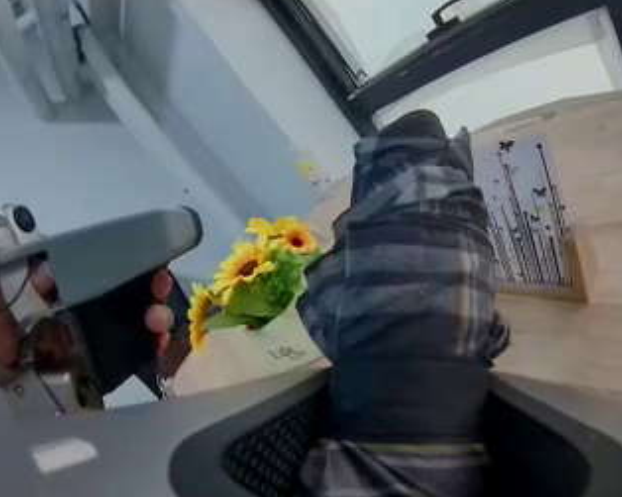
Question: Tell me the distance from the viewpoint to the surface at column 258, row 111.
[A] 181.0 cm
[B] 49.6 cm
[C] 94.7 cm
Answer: [C]

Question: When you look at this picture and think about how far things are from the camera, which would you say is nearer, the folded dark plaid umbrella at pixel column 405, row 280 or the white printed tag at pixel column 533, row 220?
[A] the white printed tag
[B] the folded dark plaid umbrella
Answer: [B]

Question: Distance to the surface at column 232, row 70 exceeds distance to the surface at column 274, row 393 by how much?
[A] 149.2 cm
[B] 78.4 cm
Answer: [B]

